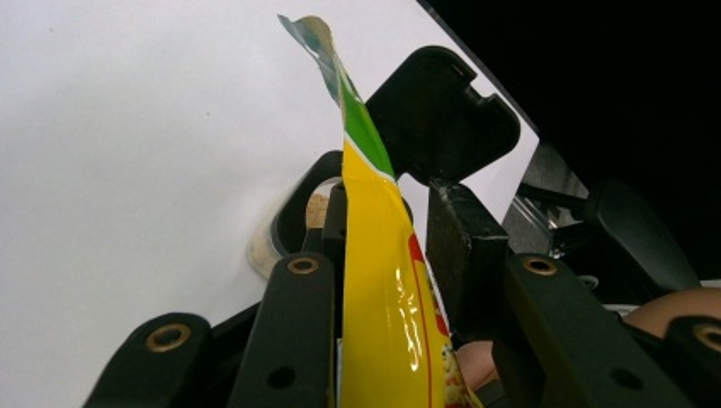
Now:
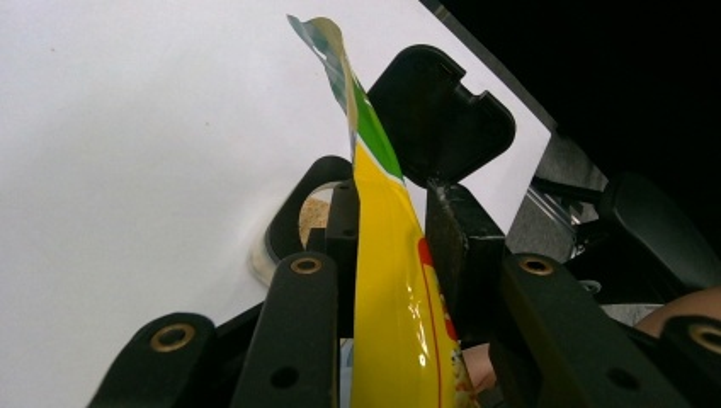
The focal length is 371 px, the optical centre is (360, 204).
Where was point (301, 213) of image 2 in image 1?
[308, 207]
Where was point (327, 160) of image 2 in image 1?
[332, 155]
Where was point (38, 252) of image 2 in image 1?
[34, 237]
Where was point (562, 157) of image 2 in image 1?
[542, 163]
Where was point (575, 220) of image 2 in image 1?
[553, 224]
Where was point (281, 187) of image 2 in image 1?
[281, 181]
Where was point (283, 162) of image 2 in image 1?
[283, 156]
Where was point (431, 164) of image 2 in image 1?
[432, 163]
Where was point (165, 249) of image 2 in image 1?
[164, 238]
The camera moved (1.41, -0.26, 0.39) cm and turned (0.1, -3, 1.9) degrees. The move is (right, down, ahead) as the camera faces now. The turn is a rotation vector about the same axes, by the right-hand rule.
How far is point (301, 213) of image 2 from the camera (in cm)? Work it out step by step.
In image 1: (308, 207)
Lens distortion: small
Corrected for the turn = (308, 207) rotated by (-0.1, 3, -1.9) degrees = (328, 209)
Parallax in x = 328 − 301 = 27 px
Pixels from centre = 328 − 360 = -32 px
Depth = (focal length × move right − pixels from centre × move ahead) ÷ parallax = (371 × 1.41 − (-32) × 0.39) ÷ 27 = (523.11 − (-12.48)) ÷ 27 = 535.59 ÷ 27 = 19.8 cm
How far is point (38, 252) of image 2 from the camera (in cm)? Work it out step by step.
In image 1: (34, 237)
Lens distortion: small
Corrected for the turn = (34, 237) rotated by (-0.1, 3, -1.9) degrees = (68, 246)
Parallax in x = 68 − 38 = 30 px
Pixels from centre = 68 − 360 = -292 px
Depth = (focal length × move right − pixels from centre × move ahead) ÷ parallax = (371 × 1.41 − (-292) × 0.39) ÷ 30 = (523.11 − (-113.88)) ÷ 30 = 636.99 ÷ 30 = 21.2 cm
